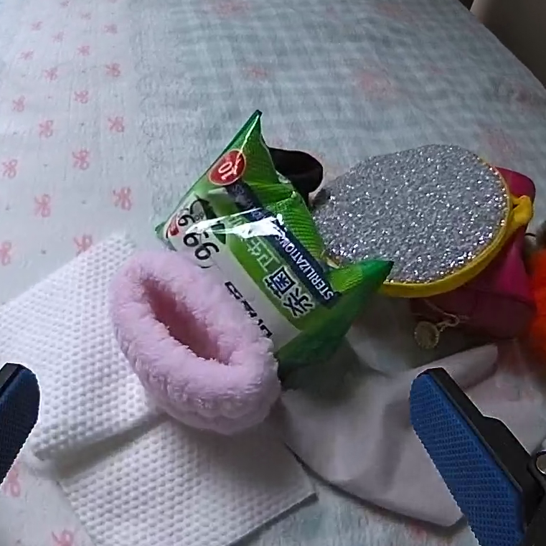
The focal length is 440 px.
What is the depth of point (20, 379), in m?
0.10
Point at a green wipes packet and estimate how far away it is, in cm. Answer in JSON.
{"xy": [244, 221], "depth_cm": 17.2}
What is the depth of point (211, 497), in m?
0.17
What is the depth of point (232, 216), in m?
0.17
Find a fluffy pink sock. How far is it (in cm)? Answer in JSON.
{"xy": [204, 363], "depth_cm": 14.6}
